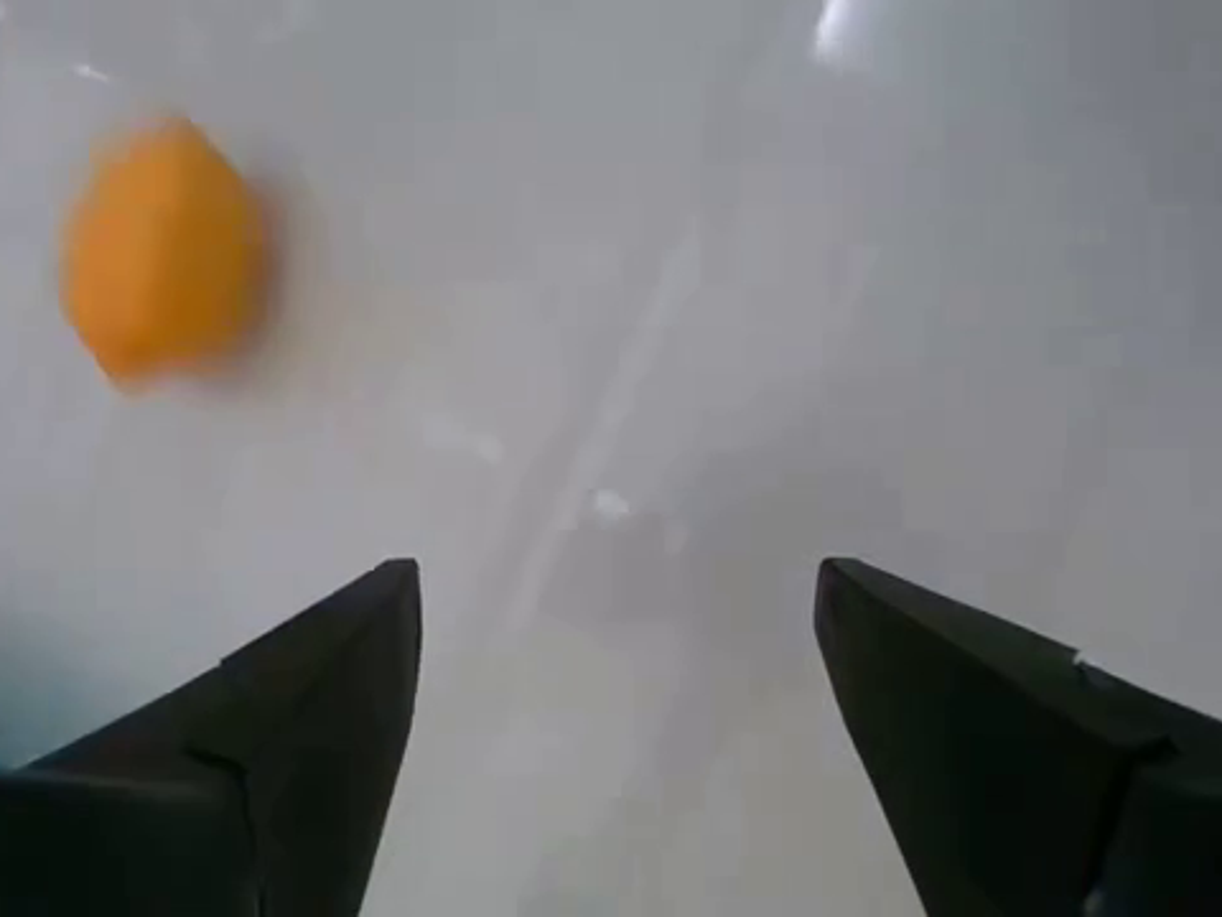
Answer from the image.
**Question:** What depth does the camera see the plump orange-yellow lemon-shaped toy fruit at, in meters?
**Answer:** Approx. 0.222 meters.

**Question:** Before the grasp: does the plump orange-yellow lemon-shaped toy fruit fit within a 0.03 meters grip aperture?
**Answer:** Nope.

